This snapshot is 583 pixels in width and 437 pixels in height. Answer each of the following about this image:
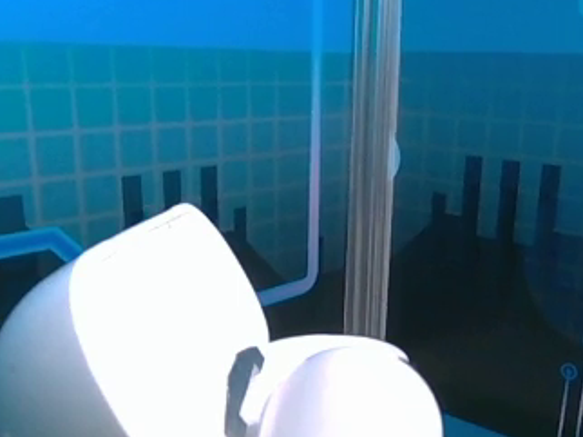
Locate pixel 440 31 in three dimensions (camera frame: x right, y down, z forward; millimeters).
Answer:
(159, -196, 759)

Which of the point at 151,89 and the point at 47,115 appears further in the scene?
the point at 151,89

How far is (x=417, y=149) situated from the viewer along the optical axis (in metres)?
0.797

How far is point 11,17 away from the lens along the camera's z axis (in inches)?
20.67

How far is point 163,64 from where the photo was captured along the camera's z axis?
62.4cm

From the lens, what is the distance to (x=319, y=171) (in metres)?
0.792

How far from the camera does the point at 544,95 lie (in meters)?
0.691

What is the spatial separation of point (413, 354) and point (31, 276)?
46.7 centimetres

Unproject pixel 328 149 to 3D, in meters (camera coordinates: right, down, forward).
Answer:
(0.042, -0.076, 0.797)

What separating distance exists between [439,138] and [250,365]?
731 mm

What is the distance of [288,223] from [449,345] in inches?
9.31

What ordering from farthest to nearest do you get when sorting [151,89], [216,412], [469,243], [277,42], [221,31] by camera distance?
[469,243] > [277,42] > [221,31] > [151,89] > [216,412]

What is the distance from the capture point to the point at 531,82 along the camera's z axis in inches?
27.49

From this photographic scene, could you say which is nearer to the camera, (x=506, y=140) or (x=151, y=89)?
(x=151, y=89)

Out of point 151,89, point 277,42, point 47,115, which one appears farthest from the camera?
point 277,42

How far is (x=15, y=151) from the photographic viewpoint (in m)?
0.538

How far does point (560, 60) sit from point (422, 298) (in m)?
0.302

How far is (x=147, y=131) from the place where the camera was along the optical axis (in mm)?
621

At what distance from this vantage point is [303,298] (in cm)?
80.1

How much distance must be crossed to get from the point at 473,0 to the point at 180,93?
317 millimetres

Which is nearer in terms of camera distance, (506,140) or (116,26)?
(116,26)

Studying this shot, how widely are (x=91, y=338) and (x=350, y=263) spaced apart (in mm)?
804

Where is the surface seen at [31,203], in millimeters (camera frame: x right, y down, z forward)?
(-199, -10, 552)
